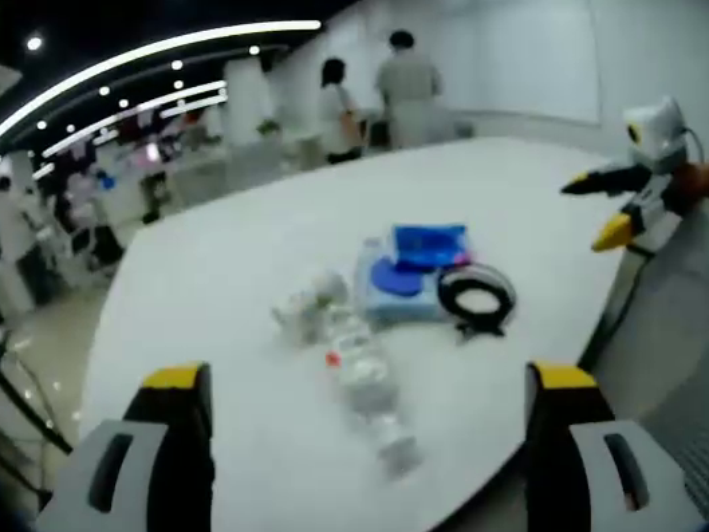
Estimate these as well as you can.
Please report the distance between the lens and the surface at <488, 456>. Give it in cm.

18.4 centimeters

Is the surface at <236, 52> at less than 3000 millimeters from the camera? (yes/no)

no

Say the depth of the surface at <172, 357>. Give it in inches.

13.0 inches

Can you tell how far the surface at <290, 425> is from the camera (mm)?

243 millimeters

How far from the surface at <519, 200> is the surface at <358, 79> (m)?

3.796 meters

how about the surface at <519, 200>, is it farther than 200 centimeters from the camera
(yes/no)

no

